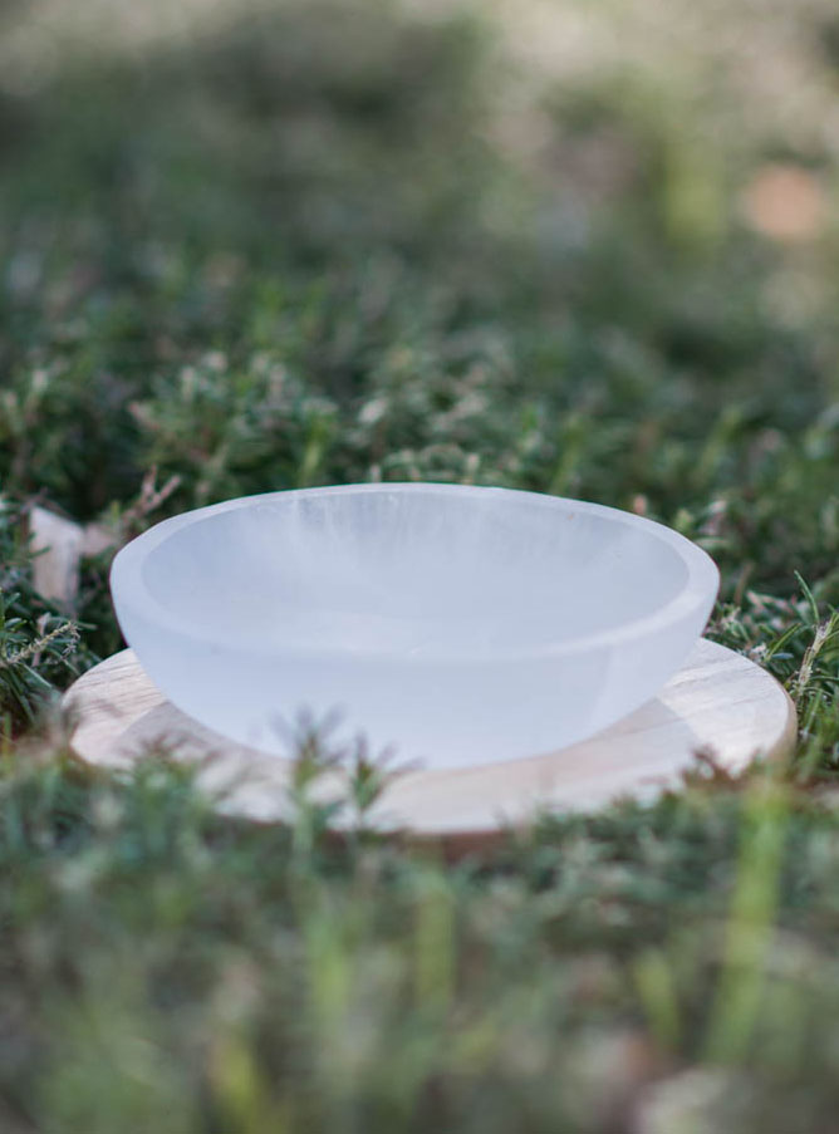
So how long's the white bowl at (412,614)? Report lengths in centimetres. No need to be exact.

14 cm

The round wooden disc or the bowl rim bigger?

the round wooden disc

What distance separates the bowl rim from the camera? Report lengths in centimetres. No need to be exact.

43 cm

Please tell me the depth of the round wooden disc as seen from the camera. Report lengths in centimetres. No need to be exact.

44 cm

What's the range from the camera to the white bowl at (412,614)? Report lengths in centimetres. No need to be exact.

52 cm

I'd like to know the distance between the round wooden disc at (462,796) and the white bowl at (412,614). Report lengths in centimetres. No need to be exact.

9 cm

